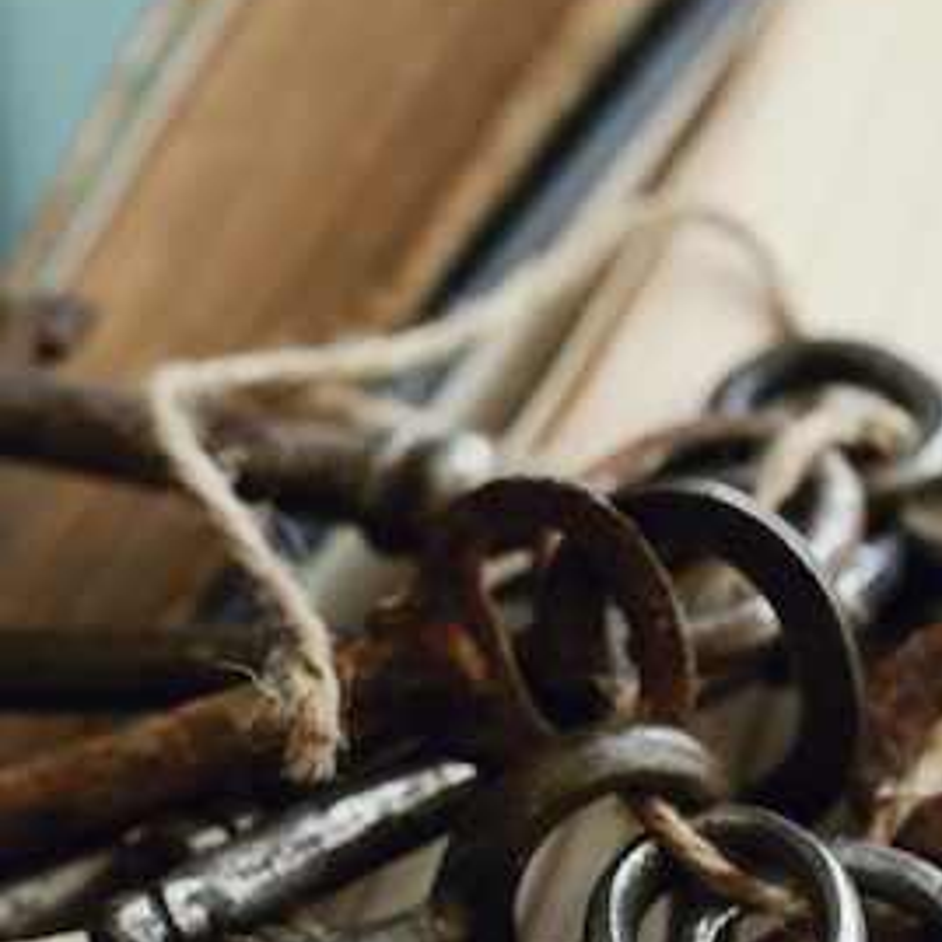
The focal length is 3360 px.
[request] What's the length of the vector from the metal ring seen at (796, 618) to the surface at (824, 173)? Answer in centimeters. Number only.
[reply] 13.6
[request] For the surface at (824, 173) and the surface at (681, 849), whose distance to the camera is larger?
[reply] surface at (824, 173)
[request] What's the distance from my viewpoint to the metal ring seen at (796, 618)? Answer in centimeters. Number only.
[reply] 30.4
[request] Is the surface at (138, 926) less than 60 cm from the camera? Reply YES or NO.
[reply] YES.
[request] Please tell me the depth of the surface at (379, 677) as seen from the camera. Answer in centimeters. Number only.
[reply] 31.7
